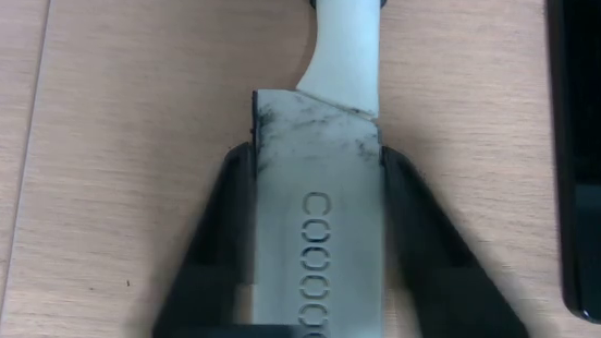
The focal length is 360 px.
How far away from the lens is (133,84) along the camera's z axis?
150 mm

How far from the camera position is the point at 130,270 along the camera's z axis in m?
0.138

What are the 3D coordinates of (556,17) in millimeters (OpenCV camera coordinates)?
(115, -68, 159)

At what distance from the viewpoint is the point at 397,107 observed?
15.3 centimetres

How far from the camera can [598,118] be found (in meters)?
0.153

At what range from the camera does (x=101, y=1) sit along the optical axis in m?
0.156

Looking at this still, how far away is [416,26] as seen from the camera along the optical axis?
0.158 metres

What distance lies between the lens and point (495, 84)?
0.157 meters

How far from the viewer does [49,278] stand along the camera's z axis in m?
0.136

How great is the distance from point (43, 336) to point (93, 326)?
19 millimetres

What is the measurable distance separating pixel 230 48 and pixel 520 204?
141 millimetres

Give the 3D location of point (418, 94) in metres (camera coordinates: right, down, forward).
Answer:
(0.051, -0.032, 0.154)

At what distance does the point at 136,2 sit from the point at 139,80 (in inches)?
1.48

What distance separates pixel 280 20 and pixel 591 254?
0.165 m

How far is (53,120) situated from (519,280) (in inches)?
8.06

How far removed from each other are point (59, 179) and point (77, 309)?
53 mm

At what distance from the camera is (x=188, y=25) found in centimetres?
15.6

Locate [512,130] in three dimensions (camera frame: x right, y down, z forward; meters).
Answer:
(0.091, -0.017, 0.154)
